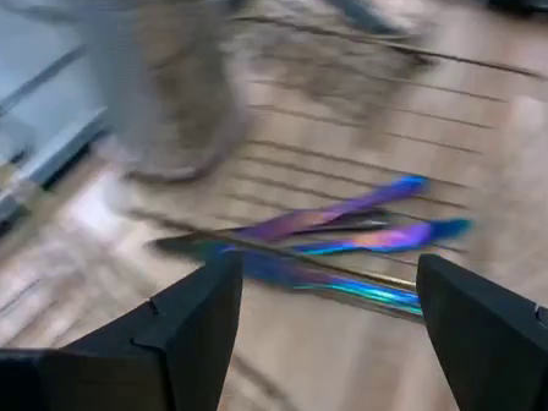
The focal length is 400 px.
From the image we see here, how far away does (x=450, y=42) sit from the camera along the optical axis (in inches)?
21.61

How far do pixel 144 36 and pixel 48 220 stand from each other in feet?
0.681

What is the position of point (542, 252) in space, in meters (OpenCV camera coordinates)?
(0.251, 0.044, 0.354)

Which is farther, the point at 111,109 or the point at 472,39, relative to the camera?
the point at 472,39

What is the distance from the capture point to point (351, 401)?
0.287 meters

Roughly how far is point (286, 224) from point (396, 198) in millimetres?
115

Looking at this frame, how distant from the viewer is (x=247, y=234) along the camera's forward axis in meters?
0.369

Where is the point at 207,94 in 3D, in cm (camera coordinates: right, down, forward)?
(-6.1, -10.2, 37.0)

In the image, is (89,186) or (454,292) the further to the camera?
(89,186)

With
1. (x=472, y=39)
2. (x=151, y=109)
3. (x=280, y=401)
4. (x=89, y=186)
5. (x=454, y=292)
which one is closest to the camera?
(x=454, y=292)

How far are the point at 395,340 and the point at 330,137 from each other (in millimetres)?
230

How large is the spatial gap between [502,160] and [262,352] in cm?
32.7

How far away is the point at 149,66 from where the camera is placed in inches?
12.06

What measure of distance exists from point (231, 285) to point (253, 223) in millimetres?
287

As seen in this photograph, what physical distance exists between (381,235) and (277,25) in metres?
0.374

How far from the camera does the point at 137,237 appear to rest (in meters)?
0.374

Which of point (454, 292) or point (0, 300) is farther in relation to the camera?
point (0, 300)

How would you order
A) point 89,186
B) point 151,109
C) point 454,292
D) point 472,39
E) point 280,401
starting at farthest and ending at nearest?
point 472,39
point 89,186
point 151,109
point 280,401
point 454,292

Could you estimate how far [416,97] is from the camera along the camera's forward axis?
0.483m

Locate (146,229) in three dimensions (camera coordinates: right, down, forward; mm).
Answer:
(-120, 23, 380)

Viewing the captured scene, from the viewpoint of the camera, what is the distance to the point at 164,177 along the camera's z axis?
15.71 inches

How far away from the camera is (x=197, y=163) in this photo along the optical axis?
39.2 cm

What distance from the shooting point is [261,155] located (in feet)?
1.411
